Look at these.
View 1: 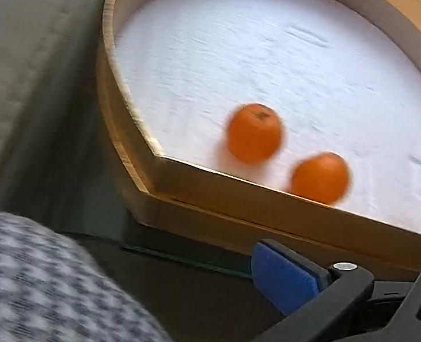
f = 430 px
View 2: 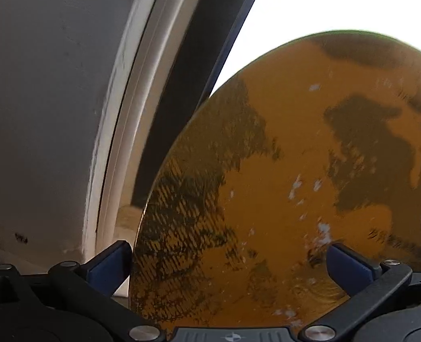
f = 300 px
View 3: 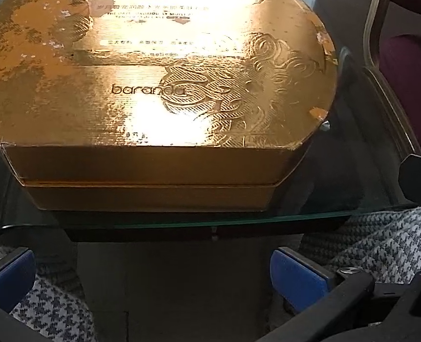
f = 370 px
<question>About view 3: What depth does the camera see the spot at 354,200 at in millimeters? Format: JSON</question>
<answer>{"result_mm": 399}</answer>
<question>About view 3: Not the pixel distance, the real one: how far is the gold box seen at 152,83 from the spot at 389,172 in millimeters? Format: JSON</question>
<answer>{"result_mm": 314}</answer>
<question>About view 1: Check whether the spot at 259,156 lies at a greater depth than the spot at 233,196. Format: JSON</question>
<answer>{"result": true}</answer>
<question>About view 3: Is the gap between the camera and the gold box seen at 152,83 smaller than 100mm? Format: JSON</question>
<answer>{"result": false}</answer>
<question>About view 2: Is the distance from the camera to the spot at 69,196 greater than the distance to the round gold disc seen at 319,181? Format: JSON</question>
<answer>{"result": true}</answer>
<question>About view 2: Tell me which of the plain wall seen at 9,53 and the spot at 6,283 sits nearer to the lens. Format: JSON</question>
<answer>{"result": "spot at 6,283"}</answer>
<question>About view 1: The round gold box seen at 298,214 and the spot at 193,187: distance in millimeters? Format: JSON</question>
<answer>{"result_mm": 65}</answer>
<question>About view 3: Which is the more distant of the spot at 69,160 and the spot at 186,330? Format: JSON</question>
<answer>{"result": "spot at 186,330"}</answer>
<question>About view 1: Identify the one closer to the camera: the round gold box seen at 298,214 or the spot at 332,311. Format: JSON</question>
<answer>{"result": "spot at 332,311"}</answer>
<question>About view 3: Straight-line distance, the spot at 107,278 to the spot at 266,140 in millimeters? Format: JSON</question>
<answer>{"result_mm": 595}</answer>
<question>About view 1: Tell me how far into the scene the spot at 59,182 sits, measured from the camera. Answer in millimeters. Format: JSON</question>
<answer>{"result_mm": 341}</answer>
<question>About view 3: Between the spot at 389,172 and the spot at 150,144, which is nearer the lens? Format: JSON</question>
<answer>{"result": "spot at 150,144"}</answer>
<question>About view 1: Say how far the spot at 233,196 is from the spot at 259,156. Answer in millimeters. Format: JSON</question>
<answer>{"result_mm": 70}</answer>
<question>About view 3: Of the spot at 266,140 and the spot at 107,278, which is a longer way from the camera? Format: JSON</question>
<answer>{"result": "spot at 107,278"}</answer>
